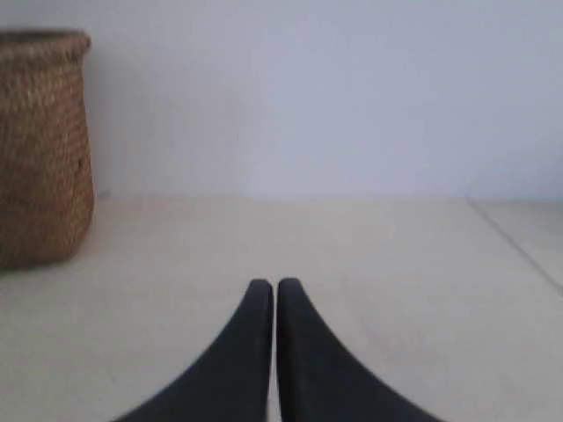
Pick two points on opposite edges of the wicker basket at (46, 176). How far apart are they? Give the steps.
Physical size ≈ 30.4 cm
Edges: (46, 31), (46, 263)
Apparent size = 263 - 31 = 232 px
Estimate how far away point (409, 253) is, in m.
0.57
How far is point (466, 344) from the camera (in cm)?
41.9
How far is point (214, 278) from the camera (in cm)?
50.6
